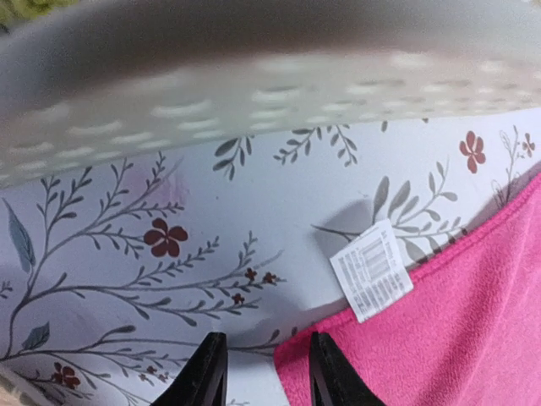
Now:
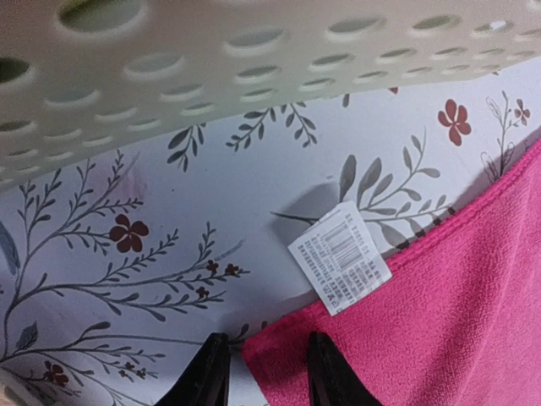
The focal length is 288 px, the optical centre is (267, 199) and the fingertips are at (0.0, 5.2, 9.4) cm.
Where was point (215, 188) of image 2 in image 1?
[260, 198]
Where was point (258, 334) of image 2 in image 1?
[288, 340]
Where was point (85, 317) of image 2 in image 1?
[108, 320]
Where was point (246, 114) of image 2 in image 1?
[294, 130]
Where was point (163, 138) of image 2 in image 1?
[210, 145]
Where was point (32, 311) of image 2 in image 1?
[45, 311]
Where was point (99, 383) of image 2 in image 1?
[115, 386]
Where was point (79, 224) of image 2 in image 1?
[109, 225]
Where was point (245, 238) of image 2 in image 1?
[285, 249]
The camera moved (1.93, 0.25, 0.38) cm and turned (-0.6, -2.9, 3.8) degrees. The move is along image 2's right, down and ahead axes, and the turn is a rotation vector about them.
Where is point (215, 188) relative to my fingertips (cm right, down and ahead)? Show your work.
Match in image 1: (260, 198)
Lens distortion: small
With the camera's turn undone = (260, 198) rotated by (0.6, 2.9, -3.8) degrees = (274, 195)
Shift in x = 274 - 215 = 59 px
Pixels from centre = 274 - 267 = 7 px
Depth = (focal length * move right - pixels from centre * move ahead) / shift = (288 * 1.93 - 7 * 0.38) / 59 = (555.84 - 2.66) / 59 = 553.18 / 59 = 9.4 cm
Right of the camera = (x - centre x) * depth / focal length = (215 - 267) * 9.4 / 288 = -1.7 cm
Down from the camera = (y - centre y) * depth / focal length = (188 - 199) * 9.4 / 288 = -0.4 cm
Offset = (right, down, depth) - fingertips = (-1.7, -0.4, 9.4) - (0.0, 5.2, 9.4) = (-1.7, -5.6, 0.0) cm
Between the fingers? no
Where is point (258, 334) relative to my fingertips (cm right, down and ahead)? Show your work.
Match in image 1: (288, 340)
Lens distortion: large, but it has little effect on this depth
With the camera's turn undone = (288, 340) rotated by (0.6, 2.9, -3.8) degrees = (312, 335)
Shift in x = 312 - 258 = 54 px
Pixels from centre = 312 - 267 = 45 px
Depth = (focal length * move right - pixels from centre * move ahead) / shift = (288 * 1.93 - 45 * 0.38) / 54 = (555.84 - 17.1) / 54 = 538.74 / 54 = 10.0 cm
Right of the camera ~ -0.4 cm
Down from the camera ~ 5.1 cm
Offset = (right, down, depth) - fingertips = (-0.4, 5.1, 10.0) - (0.0, 5.2, 9.4) = (-0.4, -0.1, 0.6) cm
Between the fingers? maybe
